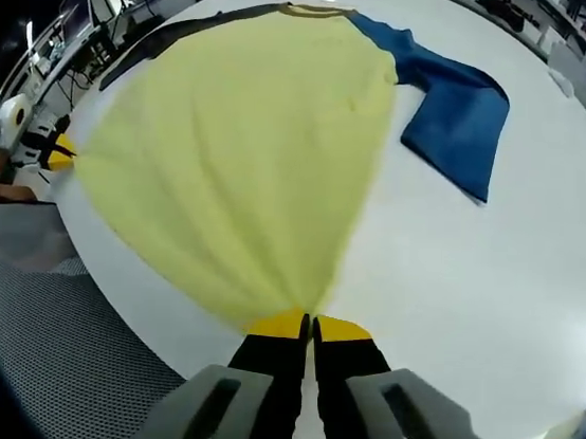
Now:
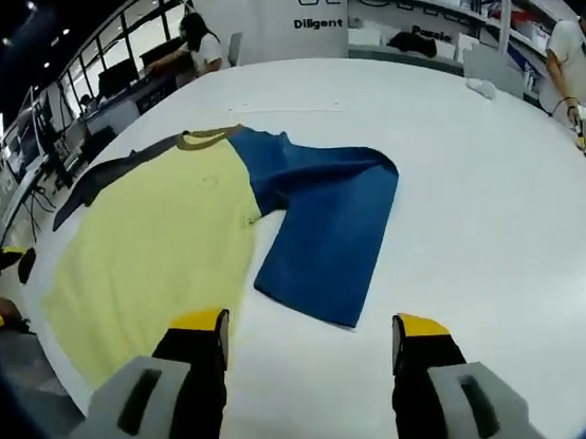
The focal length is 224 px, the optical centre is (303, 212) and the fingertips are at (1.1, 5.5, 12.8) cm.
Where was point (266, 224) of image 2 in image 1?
[404, 91]
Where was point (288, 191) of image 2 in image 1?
[425, 73]
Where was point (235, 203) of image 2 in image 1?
[371, 64]
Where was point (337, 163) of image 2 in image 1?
[462, 72]
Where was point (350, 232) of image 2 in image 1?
[481, 124]
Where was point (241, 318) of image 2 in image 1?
[381, 168]
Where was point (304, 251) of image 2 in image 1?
[446, 123]
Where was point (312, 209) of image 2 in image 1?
[451, 95]
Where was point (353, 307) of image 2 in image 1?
[484, 185]
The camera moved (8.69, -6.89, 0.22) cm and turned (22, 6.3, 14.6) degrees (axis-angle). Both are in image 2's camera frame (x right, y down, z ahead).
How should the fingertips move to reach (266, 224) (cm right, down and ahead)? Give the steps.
Same point in image 1: (404, 91)
Lens distortion: too large to triangulate
Depth ≈ 21.5 cm
Right of the camera ≈ -3.7 cm
Down from the camera ≈ 1.1 cm
From the fingertips = (right, down, depth) - fingertips = (-3.7, 1.1, 21.5) - (1.1, 5.5, 12.8) = (-4.8, -4.4, 8.7) cm
Between the fingers? no
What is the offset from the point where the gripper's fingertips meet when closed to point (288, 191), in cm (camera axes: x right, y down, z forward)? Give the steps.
Same point in image 1: (425, 73)
Lens distortion: too large to triangulate
Depth ≈ 22.2 cm
Right of the camera = (x - centre x) * depth / focal length = (288 - 303) * 22.2 / 224 = -1.5 cm
Down from the camera = (y - centre y) * depth / focal length = (191 - 212) * 22.2 / 224 = -2.1 cm
From the fingertips = (right, down, depth) - fingertips = (-1.5, -2.1, 22.2) - (1.1, 5.5, 12.8) = (-2.6, -7.6, 9.4) cm
Between the fingers? no
